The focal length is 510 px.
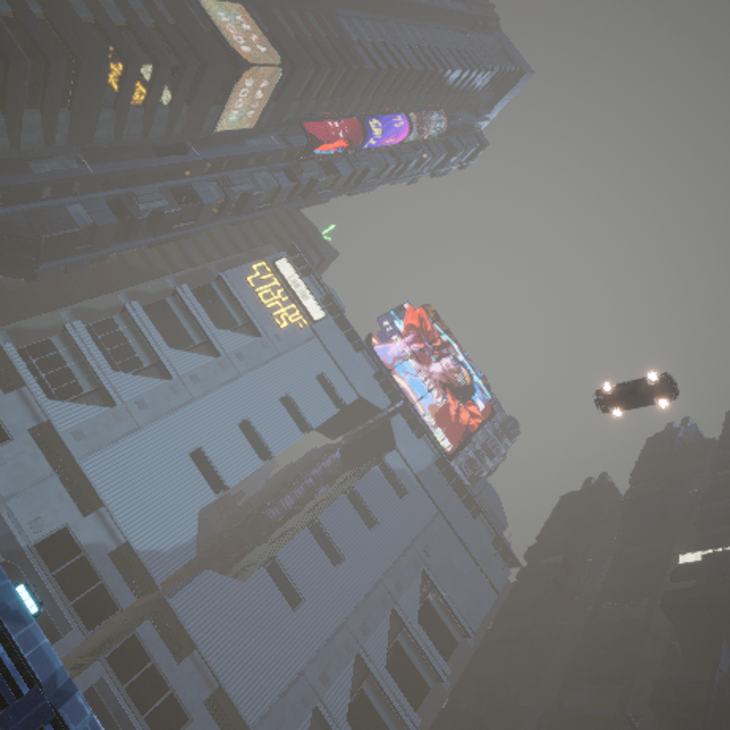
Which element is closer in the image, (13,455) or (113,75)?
(13,455)

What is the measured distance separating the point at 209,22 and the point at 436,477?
5503 centimetres

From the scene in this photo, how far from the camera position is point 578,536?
7399 centimetres

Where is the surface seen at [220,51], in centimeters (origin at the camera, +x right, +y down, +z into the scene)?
(-1420, -3066, 4906)

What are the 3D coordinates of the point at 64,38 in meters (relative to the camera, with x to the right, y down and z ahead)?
(-23.00, -24.85, 37.57)

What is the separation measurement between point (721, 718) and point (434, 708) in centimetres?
2598

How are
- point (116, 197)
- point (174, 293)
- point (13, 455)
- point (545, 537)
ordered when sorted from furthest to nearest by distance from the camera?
point (545, 537), point (174, 293), point (116, 197), point (13, 455)

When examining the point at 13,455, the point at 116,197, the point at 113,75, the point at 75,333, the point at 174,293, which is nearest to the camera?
the point at 13,455

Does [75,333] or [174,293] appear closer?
[75,333]

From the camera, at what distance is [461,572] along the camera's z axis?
59.0 m

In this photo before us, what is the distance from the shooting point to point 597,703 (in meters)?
49.1

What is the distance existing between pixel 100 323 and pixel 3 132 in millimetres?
17234

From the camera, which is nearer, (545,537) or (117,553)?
(117,553)

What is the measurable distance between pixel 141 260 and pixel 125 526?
136 ft

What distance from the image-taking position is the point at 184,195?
5350 centimetres

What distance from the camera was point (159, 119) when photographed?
158 feet

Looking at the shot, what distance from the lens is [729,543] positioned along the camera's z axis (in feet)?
174

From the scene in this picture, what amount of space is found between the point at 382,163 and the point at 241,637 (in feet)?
220

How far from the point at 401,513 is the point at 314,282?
30.8m

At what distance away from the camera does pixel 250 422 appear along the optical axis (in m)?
51.9

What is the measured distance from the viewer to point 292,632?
44868 millimetres

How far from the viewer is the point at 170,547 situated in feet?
138

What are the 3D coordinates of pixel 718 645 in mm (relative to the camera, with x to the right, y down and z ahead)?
(28263, 22563, 42218)
